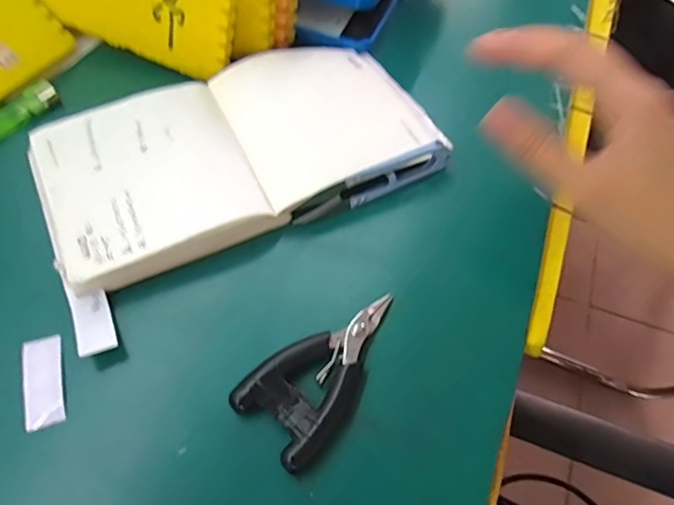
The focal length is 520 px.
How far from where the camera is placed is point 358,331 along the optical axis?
270 millimetres

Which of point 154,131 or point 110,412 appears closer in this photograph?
point 110,412

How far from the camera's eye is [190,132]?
0.329 meters

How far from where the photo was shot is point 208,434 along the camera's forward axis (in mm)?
251

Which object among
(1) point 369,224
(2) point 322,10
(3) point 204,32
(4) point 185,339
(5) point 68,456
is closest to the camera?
(5) point 68,456

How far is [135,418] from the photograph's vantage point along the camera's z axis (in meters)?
0.257

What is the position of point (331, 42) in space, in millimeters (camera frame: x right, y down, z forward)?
(-4, -160, 395)

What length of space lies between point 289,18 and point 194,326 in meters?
0.244

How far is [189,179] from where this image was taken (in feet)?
1.014

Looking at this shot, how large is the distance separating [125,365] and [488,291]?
0.666ft

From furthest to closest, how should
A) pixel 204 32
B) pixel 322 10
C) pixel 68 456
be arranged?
pixel 322 10
pixel 204 32
pixel 68 456

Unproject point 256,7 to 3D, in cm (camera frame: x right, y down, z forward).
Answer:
(-5.6, -17.0, 35.9)

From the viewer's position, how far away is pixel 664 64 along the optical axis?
95.3cm

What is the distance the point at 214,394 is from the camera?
0.262 meters

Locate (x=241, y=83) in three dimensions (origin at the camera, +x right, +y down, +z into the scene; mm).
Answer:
(-67, -119, 363)

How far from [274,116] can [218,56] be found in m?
0.062

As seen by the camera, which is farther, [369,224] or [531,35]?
[369,224]

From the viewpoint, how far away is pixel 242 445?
24.9cm

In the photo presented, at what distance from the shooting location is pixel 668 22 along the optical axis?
0.943 metres

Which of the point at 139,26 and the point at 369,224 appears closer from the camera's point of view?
the point at 369,224

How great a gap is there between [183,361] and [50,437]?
0.226ft

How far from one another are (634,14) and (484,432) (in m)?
0.994

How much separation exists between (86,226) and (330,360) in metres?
0.155
